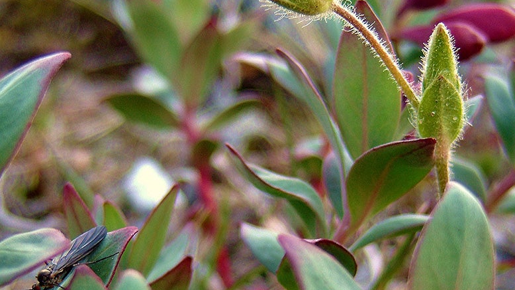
closer to camera: the maroon flower bud near <486, 20> or the purple-tinged leaf near <363, 97>?
Answer:
the purple-tinged leaf
How far from the camera would you say the green stem near <378, 52> is? No need to be exact.
Answer:
around 0.12 m
Say the depth of point <166, 54>. No need to be exact.
Answer:
around 0.21 m
How do point <361, 182> and point <498, 95> compare, which is closer to the camera?
Answer:
point <361, 182>
Say the depth of point <449, 88>. No need to be exact.
Answer:
around 0.12 m
Estimate how far the green stem near <378, 52> lies from the purple-tinged leaf near <363, 97> in the physical scene. No need to be exact.
Answer:
around 0.01 m
